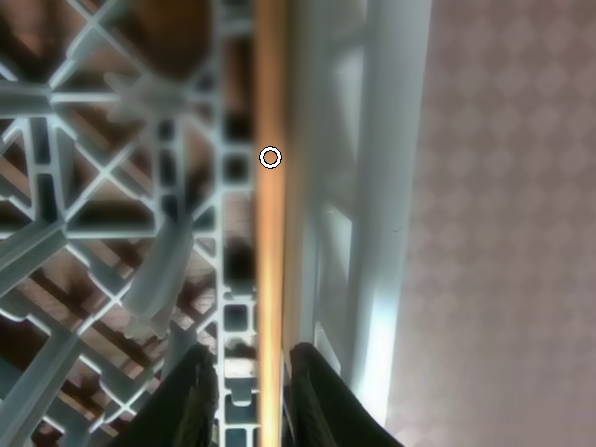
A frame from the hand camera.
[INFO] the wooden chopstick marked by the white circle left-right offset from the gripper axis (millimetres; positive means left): -11
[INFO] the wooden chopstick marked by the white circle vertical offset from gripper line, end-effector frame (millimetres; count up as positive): +26
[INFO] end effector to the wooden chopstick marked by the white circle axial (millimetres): 79
